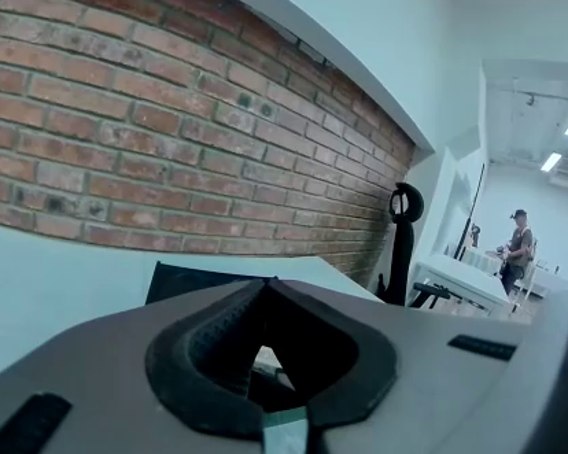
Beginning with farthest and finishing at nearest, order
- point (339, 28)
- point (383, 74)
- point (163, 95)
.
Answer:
point (383, 74) → point (339, 28) → point (163, 95)

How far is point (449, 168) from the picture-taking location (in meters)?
1.113

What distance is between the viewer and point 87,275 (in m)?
0.309

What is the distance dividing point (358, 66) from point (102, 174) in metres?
0.738

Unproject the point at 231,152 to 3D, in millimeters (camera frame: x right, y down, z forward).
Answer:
(-135, -188, 493)

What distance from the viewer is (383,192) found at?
1.047 m

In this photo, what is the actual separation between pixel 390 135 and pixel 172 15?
1009mm

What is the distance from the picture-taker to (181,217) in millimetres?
488

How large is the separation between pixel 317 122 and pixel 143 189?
552 mm

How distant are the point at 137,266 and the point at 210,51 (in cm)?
53.1

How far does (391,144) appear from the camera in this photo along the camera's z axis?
0.944 meters

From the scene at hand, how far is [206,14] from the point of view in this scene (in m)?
0.297

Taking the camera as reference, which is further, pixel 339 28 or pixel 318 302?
pixel 339 28

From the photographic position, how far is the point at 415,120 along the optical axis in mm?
750

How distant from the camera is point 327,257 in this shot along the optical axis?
93.9 cm

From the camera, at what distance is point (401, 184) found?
0.873m

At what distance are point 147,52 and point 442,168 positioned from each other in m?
1.436

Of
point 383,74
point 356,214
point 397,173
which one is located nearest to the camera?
point 383,74

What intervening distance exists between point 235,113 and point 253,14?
281 millimetres

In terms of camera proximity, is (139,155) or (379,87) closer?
(139,155)

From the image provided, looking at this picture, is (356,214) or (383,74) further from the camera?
(356,214)

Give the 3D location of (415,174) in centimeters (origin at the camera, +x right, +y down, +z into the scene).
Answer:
(79.8, -28.2, 113.1)

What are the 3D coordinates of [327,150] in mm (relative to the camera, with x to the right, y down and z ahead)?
(157, -265, 689)
